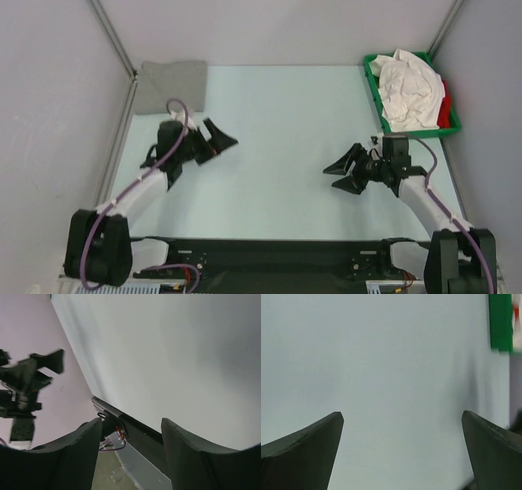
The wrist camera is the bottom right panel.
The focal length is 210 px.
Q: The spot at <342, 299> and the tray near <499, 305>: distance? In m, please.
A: The tray near <499, 305> lies at a distance from the spot at <342, 299> of about 0.483 m.
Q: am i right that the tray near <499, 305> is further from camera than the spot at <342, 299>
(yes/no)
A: yes
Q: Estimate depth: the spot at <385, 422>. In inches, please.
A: Seen from the camera, the spot at <385, 422> lies at a depth of 11.8 in.
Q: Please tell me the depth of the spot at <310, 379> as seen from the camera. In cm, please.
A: From the viewpoint of this photo, the spot at <310, 379> is 22.2 cm away.
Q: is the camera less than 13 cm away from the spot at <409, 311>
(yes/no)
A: no
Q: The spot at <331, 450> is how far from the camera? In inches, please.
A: In this image, the depth of the spot at <331, 450> is roughly 5.2 in.
